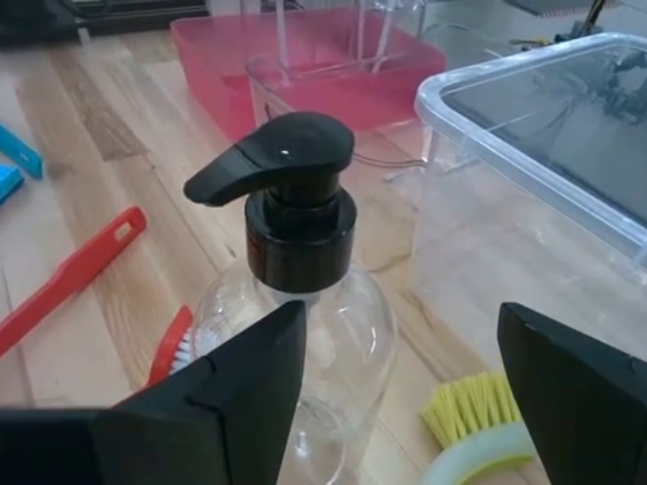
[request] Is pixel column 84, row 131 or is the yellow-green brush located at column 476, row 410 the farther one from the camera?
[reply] pixel column 84, row 131
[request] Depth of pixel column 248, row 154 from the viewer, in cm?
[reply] 9.3
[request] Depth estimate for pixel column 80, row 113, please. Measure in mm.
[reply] 443
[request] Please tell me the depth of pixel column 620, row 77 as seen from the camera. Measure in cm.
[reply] 32.5
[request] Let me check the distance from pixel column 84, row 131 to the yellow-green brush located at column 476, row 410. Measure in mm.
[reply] 406
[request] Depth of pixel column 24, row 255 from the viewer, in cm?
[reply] 31.2
